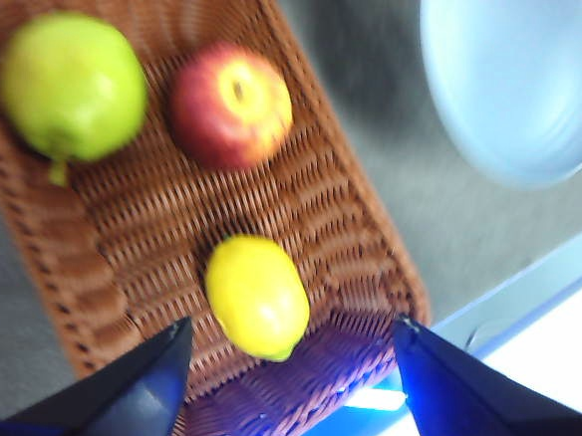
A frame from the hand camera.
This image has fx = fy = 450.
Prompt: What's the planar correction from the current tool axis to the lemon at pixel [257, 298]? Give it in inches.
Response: The alignment correction needed for the lemon at pixel [257, 298] in the end effector's frame is 0.8 in to the left and 2.0 in down.

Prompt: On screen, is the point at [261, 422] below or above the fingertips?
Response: In the image, the point at [261, 422] is below the fingertips.

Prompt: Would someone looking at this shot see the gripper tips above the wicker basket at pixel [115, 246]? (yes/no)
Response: No.

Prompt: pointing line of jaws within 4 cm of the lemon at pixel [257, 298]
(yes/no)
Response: No

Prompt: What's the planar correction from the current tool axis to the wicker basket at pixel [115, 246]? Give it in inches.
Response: In the gripper's frame, pointing the fingers straight at the wicker basket at pixel [115, 246] calls for a shift of 4.4 in to the left and 1.3 in down.

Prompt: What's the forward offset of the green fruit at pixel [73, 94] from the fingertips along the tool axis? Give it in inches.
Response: 5.0 in forward.

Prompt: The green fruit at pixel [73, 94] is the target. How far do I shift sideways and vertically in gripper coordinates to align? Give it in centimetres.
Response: To line the gripper up with the green fruit at pixel [73, 94] in its own frame, it should move 11.2 cm to the left and 6.0 cm up.

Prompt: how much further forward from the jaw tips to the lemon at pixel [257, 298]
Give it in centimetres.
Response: 11.5 cm forward.

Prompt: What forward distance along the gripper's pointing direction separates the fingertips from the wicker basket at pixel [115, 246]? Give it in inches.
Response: 6.0 in or so.

